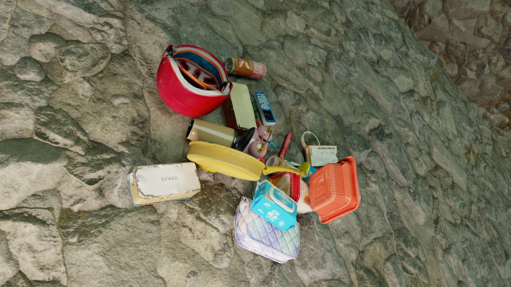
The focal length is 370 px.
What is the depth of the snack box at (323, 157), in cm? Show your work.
Edges: (305, 156), (336, 156)
Actual size across the view: about 11.4 cm
Apparent size = 336 - 305 = 31 px
Distance = focal length * actual size / apparent size = 370 * 11.4 / 31 = 136.1 cm
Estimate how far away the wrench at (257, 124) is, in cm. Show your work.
Edges: (252, 95), (262, 161)
Actual size across the view: about 22.1 cm
Apparent size = sqrt((262 - 252)^2 + (161 - 95)^2) = 67 px
Distance = focal length * actual size / apparent size = 370 * 22.1 / 67 = 122.0 cm
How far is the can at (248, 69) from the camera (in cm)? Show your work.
Edges: (224, 64), (266, 72)
Actual size across the view: about 14.6 cm
Apparent size = sqrt((266 - 224)^2 + (72 - 64)^2) = 43 px
Distance = focal length * actual size / apparent size = 370 * 14.6 / 43 = 125.6 cm
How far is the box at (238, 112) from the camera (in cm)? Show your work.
Edges: (232, 82), (246, 130)
Actual size across the view: about 15.8 cm
Apparent size = sqrt((246 - 232)^2 + (130 - 82)^2) = 50 px
Distance = focal length * actual size / apparent size = 370 * 15.8 / 50 = 116.9 cm
